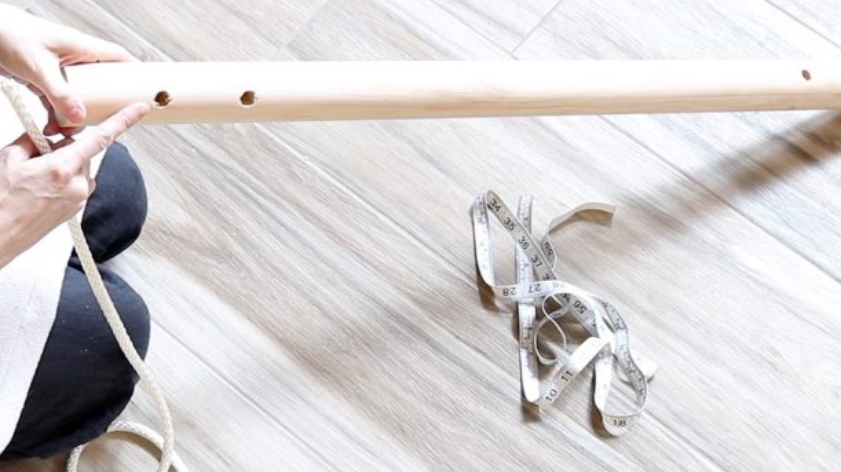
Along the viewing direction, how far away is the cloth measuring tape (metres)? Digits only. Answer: 1.83
